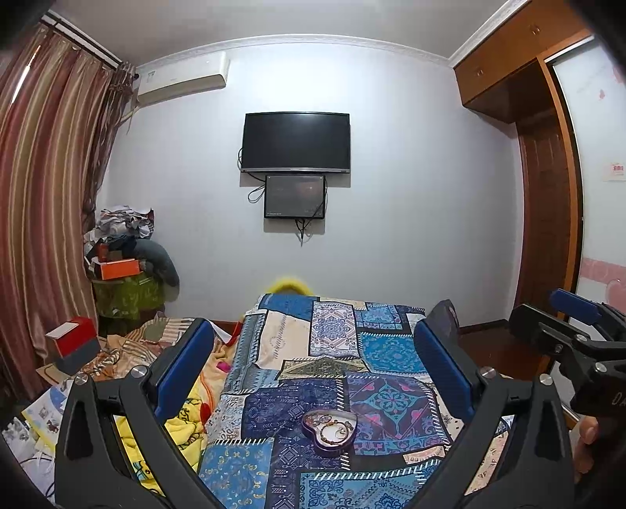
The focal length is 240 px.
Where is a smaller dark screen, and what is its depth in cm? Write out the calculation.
Position in the image: (294, 197)
Endpoints: (265, 196), (324, 196)
Span in pixels = 324 - 265 = 59 px
True span ~ 38.6 cm
Depth = focal length * true span / span in pixels = 240 * 38.6 / 59 = 157.0 cm
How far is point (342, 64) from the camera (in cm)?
146.5
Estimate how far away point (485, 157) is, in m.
1.577
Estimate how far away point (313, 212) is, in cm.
153.4
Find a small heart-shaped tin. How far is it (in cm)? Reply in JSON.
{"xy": [330, 429], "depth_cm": 33.6}
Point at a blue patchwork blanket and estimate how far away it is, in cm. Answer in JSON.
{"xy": [337, 372], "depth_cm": 53.1}
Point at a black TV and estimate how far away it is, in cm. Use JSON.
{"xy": [295, 142], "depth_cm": 147.6}
